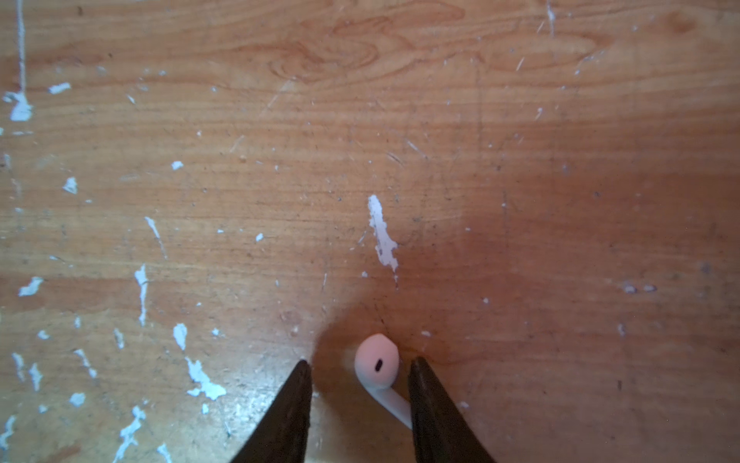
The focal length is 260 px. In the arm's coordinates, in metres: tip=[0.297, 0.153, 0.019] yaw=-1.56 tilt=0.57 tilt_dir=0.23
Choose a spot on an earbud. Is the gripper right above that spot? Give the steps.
Earbud: pixel (376, 357)
Where the gripper would land: (358, 371)
Offset right in the picture ~ 0.006 m
Offset up in the picture ~ 0.005 m
Picture right, in the arm's axes = (cos(yaw), sin(yaw)) = (cos(-1.56), sin(-1.56)) = (0.011, -1.000)
Picture up, in the arm's axes = (-sin(yaw), cos(yaw)) = (1.000, 0.011)
Move = offset right * picture right + offset up * picture up = 0.006 * (0.011, -1.000) + 0.005 * (1.000, 0.011) = (0.005, -0.006) m
New position = tip + move = (0.297, 0.153) + (0.005, -0.006) = (0.302, 0.147) m
Distance to move = sqrt(0.005**2 + (-0.006)**2) = 0.008 m
Lined up (within 0.02 m)? 0.008 < 0.02, so yes
